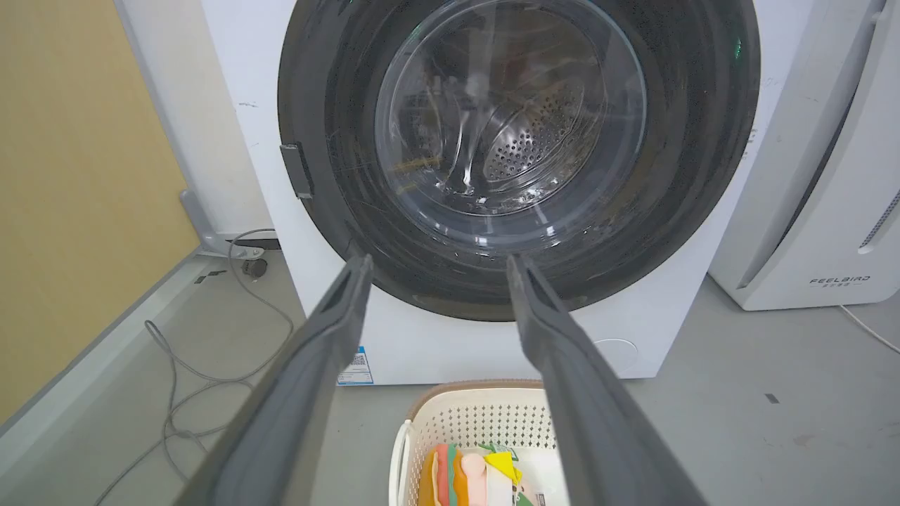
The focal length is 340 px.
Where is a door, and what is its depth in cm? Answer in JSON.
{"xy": [690, 140], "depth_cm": 35.4}
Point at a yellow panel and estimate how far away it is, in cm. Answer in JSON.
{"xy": [77, 176], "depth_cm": 66.7}
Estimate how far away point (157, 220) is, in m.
0.875
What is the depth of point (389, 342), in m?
0.578
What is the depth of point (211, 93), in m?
0.845
